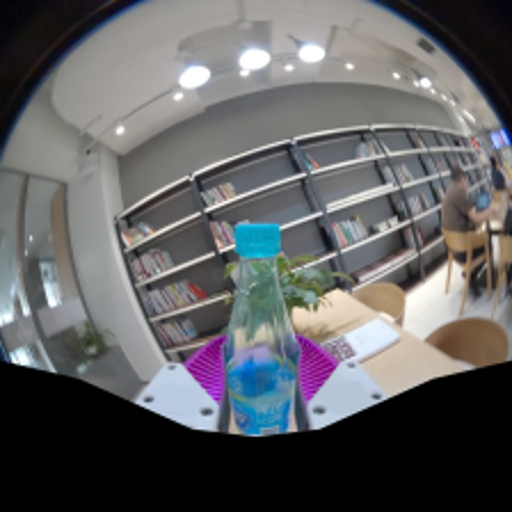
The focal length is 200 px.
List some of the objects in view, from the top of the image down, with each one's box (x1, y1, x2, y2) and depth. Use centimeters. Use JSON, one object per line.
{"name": "black bookshelf", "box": [114, 123, 491, 359], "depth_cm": 184.5}
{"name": "wooden chair", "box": [352, 283, 407, 327], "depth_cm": 84.2}

